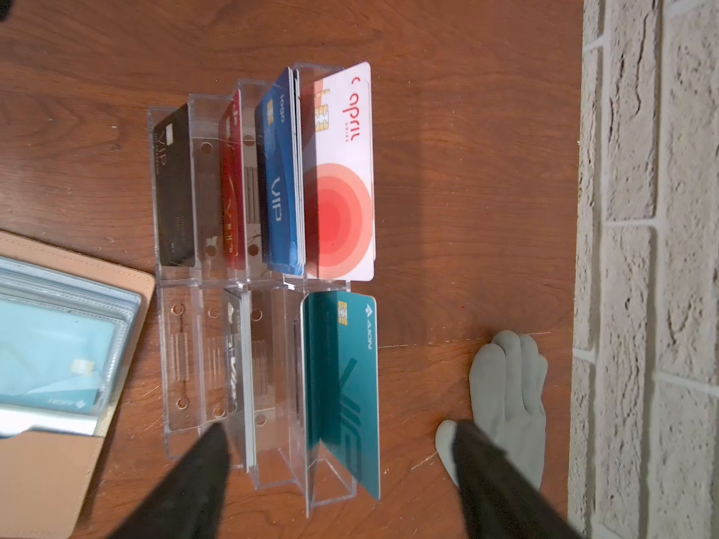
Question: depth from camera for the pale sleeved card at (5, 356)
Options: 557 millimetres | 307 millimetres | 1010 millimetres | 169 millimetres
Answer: 169 millimetres

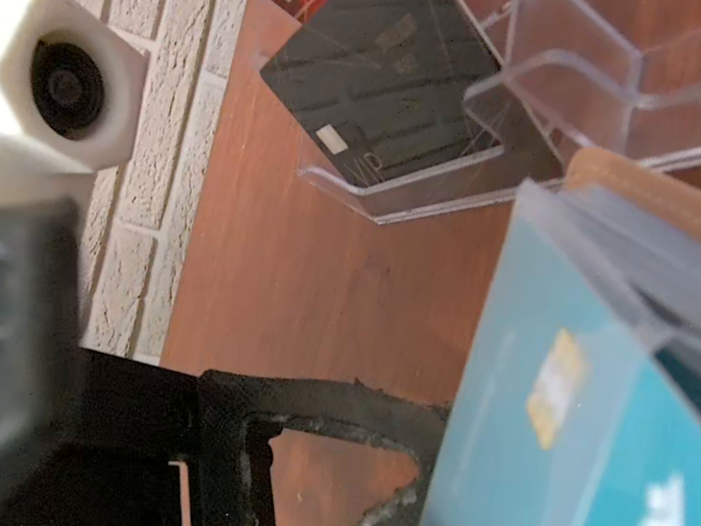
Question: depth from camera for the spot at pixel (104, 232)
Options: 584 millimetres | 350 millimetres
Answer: 584 millimetres

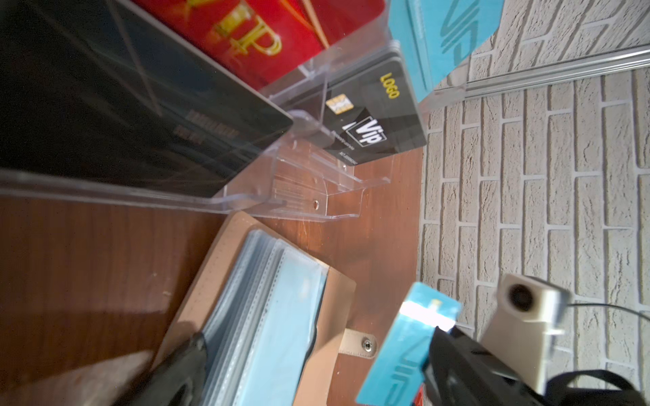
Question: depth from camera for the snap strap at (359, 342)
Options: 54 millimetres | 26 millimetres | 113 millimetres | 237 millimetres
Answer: 237 millimetres

